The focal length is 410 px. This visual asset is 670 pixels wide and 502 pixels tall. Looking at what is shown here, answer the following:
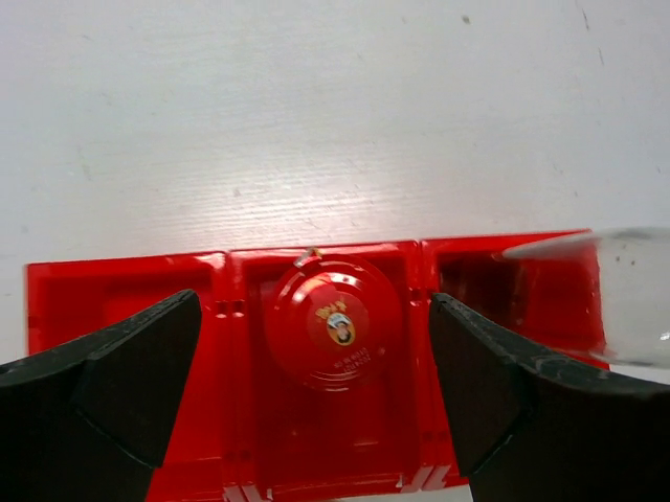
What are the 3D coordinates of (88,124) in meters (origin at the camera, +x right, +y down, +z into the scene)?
(-0.192, -0.105, 0.328)

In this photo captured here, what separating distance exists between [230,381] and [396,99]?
0.850ft

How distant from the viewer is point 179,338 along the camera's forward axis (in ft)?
0.428

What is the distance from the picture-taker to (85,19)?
13.16 inches

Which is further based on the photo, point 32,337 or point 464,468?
point 32,337

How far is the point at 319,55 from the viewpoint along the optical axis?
1.135 ft

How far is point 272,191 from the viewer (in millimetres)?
335

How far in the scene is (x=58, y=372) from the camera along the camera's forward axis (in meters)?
0.075

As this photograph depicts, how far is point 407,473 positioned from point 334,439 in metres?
0.065

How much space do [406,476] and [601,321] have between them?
17.8cm

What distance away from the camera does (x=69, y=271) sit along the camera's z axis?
24.4 centimetres

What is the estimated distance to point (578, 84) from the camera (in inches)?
14.22

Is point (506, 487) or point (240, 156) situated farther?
point (240, 156)

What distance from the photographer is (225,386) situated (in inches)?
9.65

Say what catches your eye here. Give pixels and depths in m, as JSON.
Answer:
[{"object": "red-lidded dark jar", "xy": [333, 323], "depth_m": 0.190}]

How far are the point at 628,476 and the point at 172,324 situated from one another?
4.42 inches

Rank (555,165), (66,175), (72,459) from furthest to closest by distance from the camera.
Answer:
(555,165) > (66,175) > (72,459)

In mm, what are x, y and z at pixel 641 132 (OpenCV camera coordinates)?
(280, -109, 362)
